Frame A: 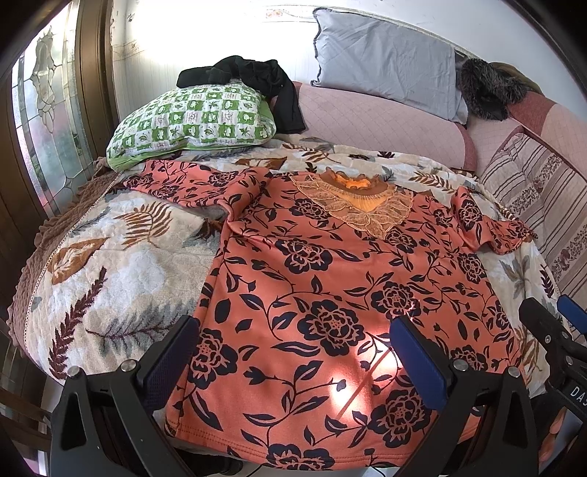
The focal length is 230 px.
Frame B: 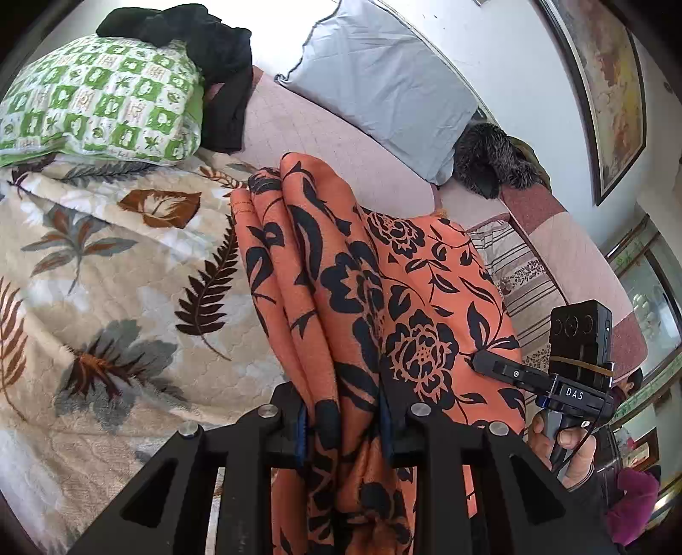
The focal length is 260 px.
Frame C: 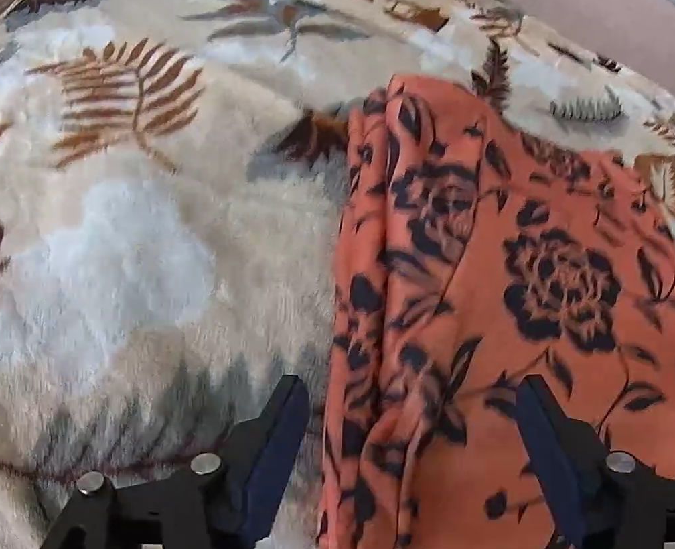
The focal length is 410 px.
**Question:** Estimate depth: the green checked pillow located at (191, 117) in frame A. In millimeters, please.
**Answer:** Approx. 463 mm

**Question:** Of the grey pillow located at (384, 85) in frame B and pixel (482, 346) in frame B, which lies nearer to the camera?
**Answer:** Pixel (482, 346) in frame B

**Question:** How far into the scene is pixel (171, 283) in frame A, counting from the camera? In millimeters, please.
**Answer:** Approx. 270 mm

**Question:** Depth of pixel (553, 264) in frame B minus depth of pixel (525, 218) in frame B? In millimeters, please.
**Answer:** Approx. -95 mm

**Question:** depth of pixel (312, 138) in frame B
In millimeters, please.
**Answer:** Approx. 500 mm

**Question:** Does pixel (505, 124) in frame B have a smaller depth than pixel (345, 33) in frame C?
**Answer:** No

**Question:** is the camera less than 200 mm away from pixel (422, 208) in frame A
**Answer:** No

